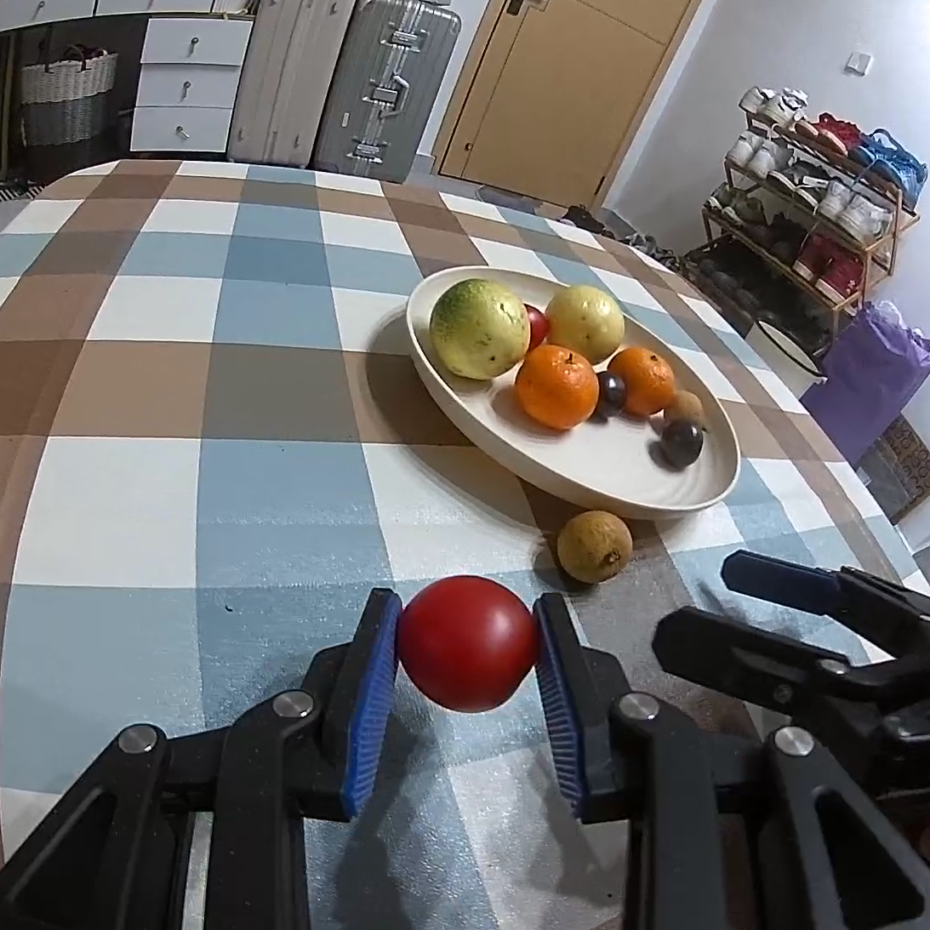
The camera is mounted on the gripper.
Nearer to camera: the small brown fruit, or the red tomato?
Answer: red tomato
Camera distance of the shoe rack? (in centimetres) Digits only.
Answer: 128.1
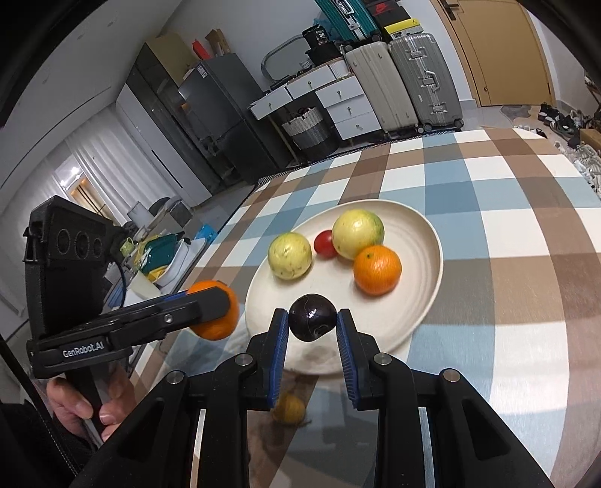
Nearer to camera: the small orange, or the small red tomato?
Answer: small orange
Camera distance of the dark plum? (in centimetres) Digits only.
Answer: 11.4
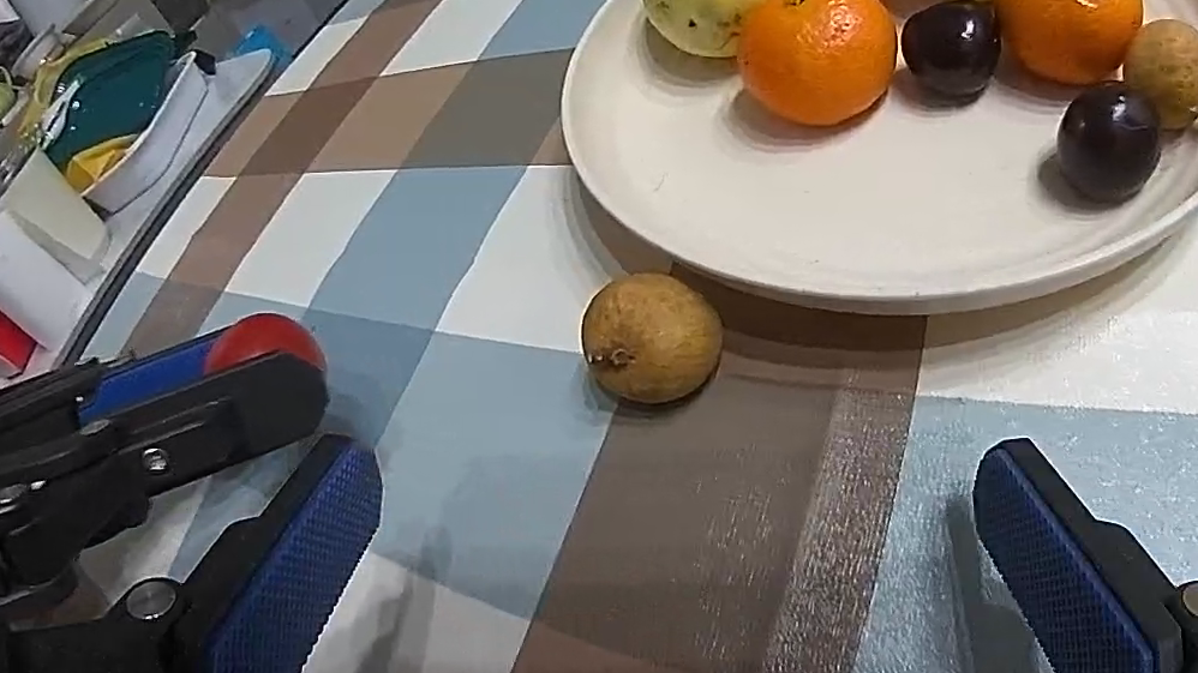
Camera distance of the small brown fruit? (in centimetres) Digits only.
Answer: 14.5
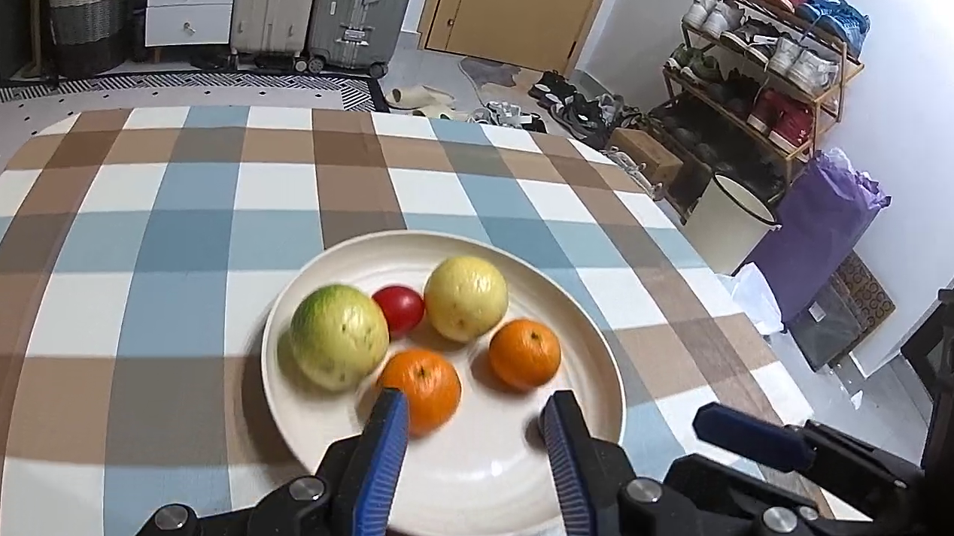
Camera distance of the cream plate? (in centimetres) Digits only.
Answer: 20.7
